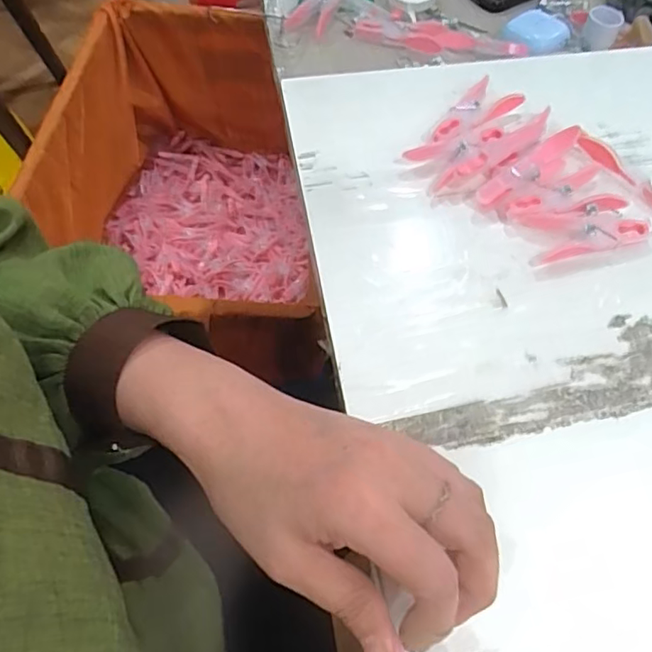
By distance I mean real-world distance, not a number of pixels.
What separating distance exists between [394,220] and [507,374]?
0.12m

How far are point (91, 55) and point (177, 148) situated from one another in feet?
0.99

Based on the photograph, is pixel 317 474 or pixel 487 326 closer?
pixel 317 474

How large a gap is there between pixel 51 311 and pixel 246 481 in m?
0.13

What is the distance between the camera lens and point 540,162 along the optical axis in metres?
0.35

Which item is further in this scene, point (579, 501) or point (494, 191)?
point (494, 191)

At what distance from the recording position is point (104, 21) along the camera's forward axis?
1.03 meters

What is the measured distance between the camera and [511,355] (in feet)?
1.02

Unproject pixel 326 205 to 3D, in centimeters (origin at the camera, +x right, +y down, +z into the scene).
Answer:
(0.1, -7.8, 36.3)

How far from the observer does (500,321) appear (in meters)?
0.32

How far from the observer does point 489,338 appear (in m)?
0.32

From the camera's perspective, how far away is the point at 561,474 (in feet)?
0.92

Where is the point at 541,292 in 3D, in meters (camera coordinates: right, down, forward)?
(0.129, -0.020, 0.329)

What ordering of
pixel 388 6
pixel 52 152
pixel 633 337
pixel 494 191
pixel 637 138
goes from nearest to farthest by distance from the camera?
pixel 633 337 → pixel 494 191 → pixel 637 138 → pixel 388 6 → pixel 52 152

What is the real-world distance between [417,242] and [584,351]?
11.5cm

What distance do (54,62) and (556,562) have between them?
1.56 metres

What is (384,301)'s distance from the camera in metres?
0.33

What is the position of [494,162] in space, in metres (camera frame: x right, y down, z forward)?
(0.111, -0.107, 0.359)

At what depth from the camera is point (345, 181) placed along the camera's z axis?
0.37 metres

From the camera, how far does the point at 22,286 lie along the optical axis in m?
0.28

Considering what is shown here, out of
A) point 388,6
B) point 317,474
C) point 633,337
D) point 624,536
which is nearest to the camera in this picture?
point 317,474

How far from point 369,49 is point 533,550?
39.9 cm

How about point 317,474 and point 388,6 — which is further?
point 388,6
